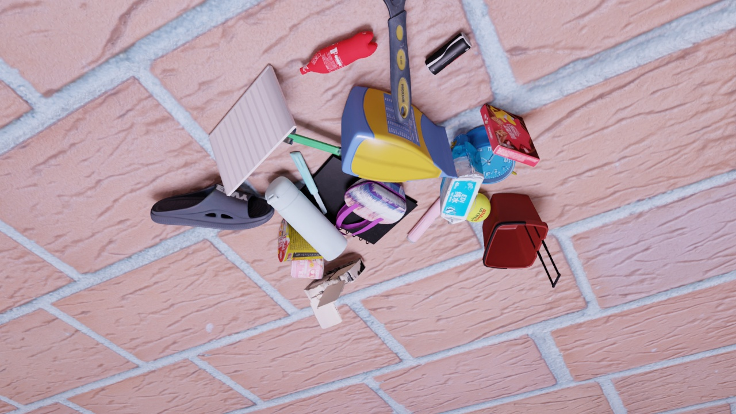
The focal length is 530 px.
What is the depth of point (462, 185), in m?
0.980
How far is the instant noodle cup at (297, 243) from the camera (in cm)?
121.1
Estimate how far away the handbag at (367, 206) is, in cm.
113.9
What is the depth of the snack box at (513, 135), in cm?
97.6
